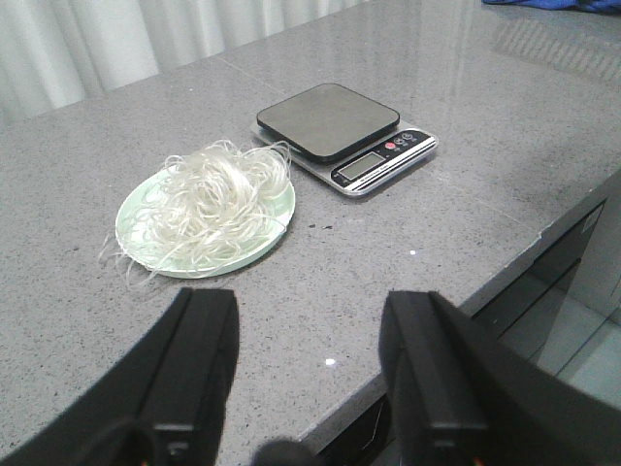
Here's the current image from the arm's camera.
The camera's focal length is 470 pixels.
more remote of the spot at pixel 540,248 and the spot at pixel 573,33: spot at pixel 573,33
the spot at pixel 299,53 compared to the spot at pixel 71,317, nearer: spot at pixel 71,317
camera range to the spot at pixel 453,95 (centimeters): 67.6
